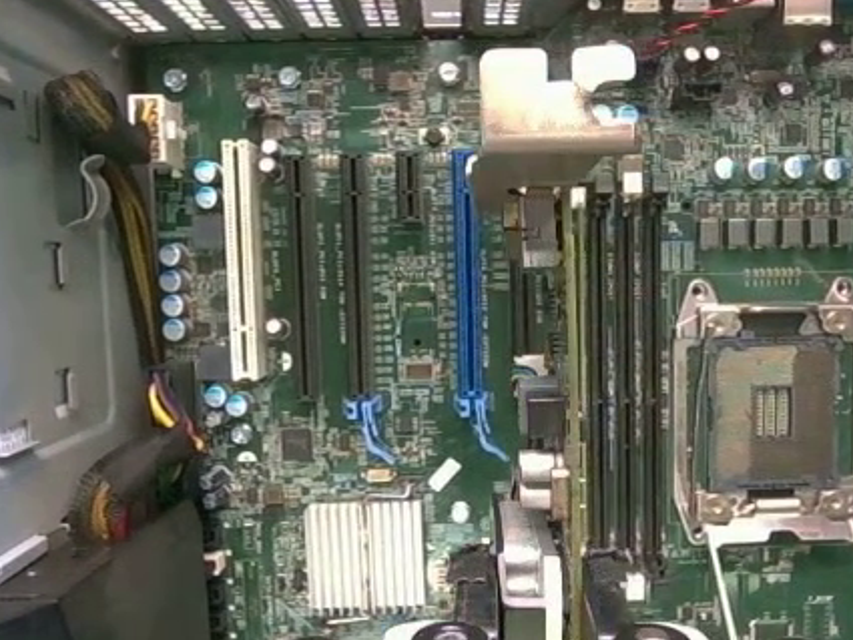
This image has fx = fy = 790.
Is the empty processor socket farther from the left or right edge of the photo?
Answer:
left
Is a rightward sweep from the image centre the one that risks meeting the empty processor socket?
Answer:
yes
